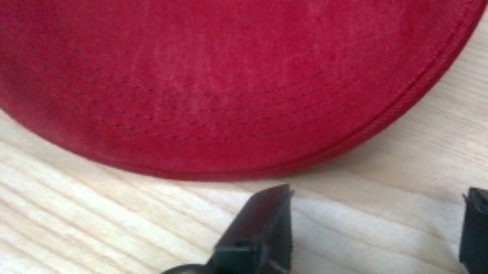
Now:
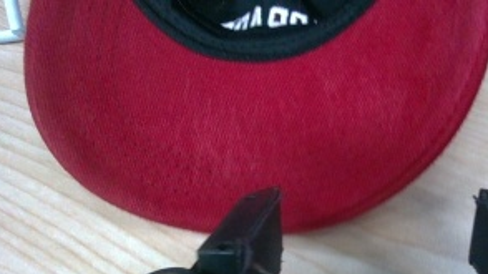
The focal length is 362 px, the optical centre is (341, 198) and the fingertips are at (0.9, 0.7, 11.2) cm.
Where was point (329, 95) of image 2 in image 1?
[314, 19]
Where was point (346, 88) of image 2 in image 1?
[334, 9]
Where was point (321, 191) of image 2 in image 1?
[304, 123]
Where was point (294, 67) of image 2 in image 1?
out of view
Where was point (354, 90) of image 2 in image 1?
[343, 10]
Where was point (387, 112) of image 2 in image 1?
[382, 31]
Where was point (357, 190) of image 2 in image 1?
[345, 122]
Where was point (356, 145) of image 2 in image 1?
[346, 71]
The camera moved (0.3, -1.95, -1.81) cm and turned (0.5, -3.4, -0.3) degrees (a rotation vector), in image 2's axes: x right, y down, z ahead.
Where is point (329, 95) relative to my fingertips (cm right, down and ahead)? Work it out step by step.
Same point in image 1: (314, 19)
Lens distortion: small
Without the rotation = (314, 19) rotated by (-0.5, 3.4, 0.3) degrees = (337, 23)
Disparity in y = 23 - 95 = -72 px
Pixels from centre = 23 - 198 = -175 px
Depth = (focal length * move down - pixels from centre * move ahead) / disparity = (362 * (-1.95) - (-175) * (-1.81)) / (-72) = (-705.9 - 316.75) / (-72) = -1022.65 / (-72) = 14.2 cm
Right of the camera = (x - centre x) * depth / focal length = (329 - 341) * 14.2 / 362 = -0.5 cm
Down from the camera = (y - centre y) * depth / focal length = (95 - 198) * 14.2 / 362 = -4.0 cm
From the fingertips = (right, down, depth) - fingertips = (-0.5, -4.0, 14.2) - (0.9, 0.7, 11.2) = (-1.4, -4.7, 3.0) cm
Is that point where the fingertips would close? no
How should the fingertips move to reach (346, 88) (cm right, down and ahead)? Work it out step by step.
Same point in image 1: (334, 9)
Lens distortion: small
Without the rotation = (334, 9) rotated by (-0.5, 3.4, 0.3) degrees = (356, 13)
Disparity in y = 13 - 88 = -75 px
Pixels from centre = 13 - 198 = -185 px
Depth = (focal length * move down - pixels from centre * move ahead) / disparity = (362 * (-1.95) - (-185) * (-1.81)) / (-75) = (-705.9 - 334.85) / (-75) = -1040.75 / (-75) = 13.9 cm
Right of the camera = (x - centre x) * depth / focal length = (346 - 341) * 13.9 / 362 = 0.2 cm
Down from the camera = (y - centre y) * depth / focal length = (88 - 198) * 13.9 / 362 = -4.2 cm
From the fingertips = (right, down, depth) - fingertips = (0.2, -4.2, 13.9) - (0.9, 0.7, 11.2) = (-0.7, -4.9, 2.7) cm
Is that point where the fingertips would close? no
